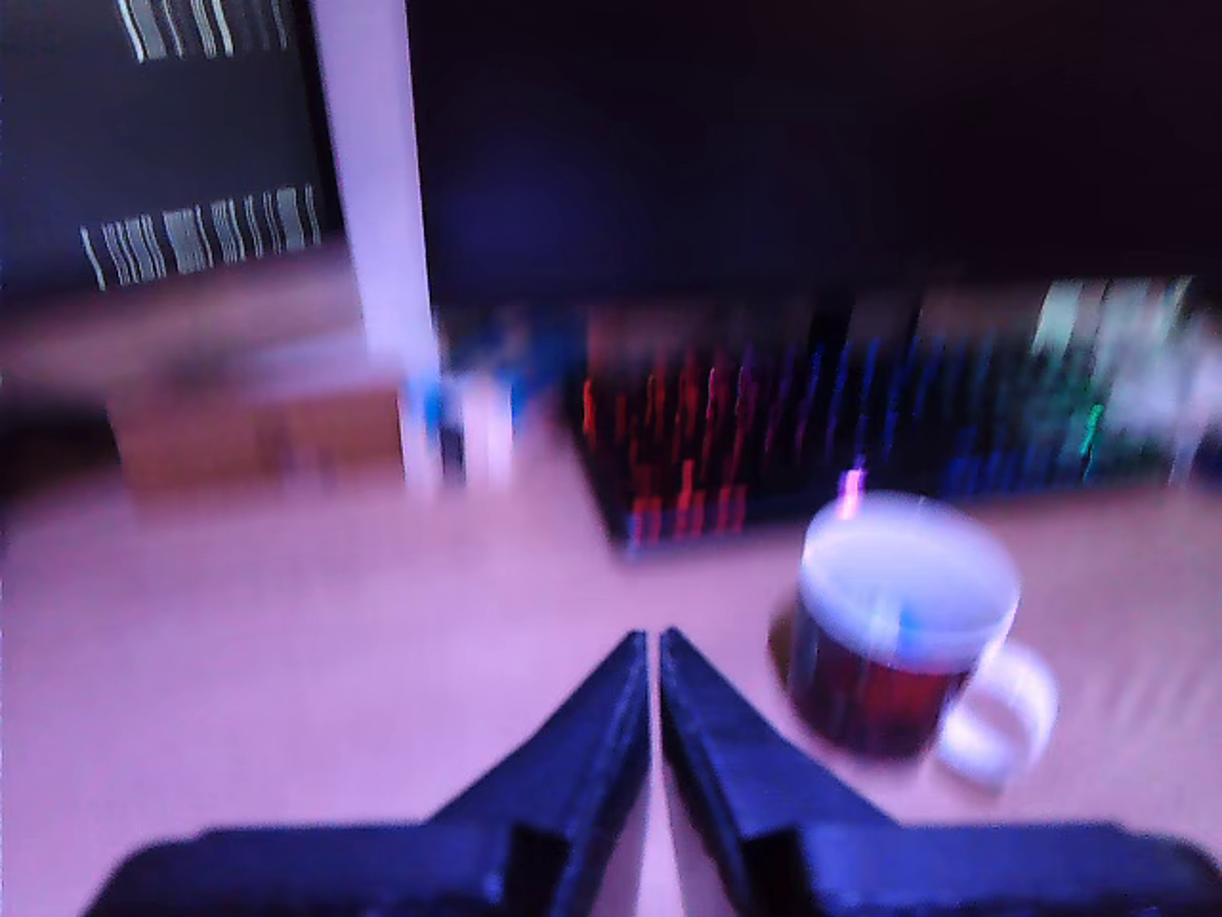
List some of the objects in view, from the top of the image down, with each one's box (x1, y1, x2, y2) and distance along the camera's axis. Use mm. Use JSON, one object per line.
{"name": "black monitor", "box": [407, 0, 1222, 306], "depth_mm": 393}
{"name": "black monitor", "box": [0, 0, 342, 321], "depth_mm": 370}
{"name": "black backlit keyboard", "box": [565, 338, 1167, 552], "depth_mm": 502}
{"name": "brown cardboard box", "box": [109, 361, 403, 499], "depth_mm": 473}
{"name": "white and red mug", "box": [789, 493, 1058, 785], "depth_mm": 395}

